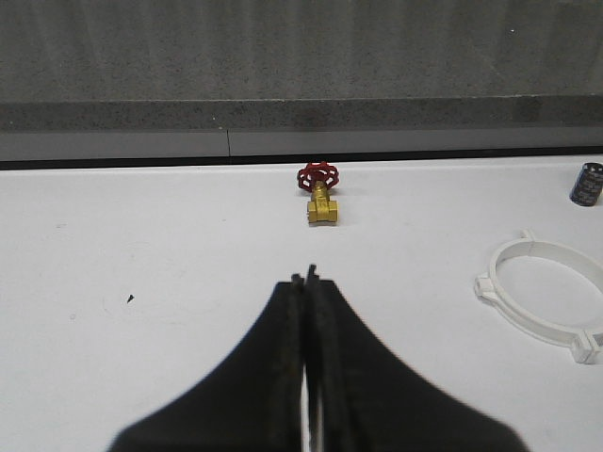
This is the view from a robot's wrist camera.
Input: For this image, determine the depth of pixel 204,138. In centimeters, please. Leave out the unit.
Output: 61.4
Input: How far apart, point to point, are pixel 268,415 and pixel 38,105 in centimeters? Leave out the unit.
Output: 60.6
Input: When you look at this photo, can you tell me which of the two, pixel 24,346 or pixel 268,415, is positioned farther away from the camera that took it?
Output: pixel 24,346
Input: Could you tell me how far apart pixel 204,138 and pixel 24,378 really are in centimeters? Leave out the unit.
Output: 34.1
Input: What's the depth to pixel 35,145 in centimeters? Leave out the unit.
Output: 60.4
